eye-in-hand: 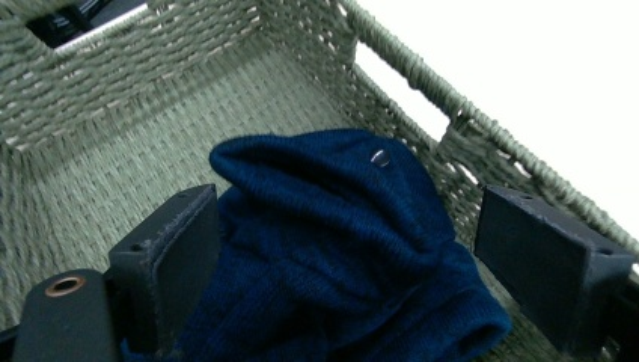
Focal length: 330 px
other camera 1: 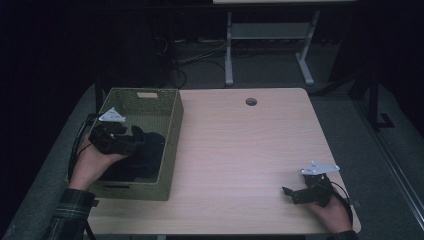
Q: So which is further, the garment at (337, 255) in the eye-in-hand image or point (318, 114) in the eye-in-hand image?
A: Point (318, 114) in the eye-in-hand image.
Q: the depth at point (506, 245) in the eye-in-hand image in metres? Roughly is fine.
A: 0.08 m.
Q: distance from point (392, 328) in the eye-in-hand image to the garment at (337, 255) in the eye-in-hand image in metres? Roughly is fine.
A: 0.04 m.
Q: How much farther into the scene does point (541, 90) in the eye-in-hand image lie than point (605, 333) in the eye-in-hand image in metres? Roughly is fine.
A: 0.23 m.
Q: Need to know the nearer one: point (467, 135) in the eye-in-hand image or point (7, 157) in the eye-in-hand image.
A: Point (467, 135) in the eye-in-hand image.
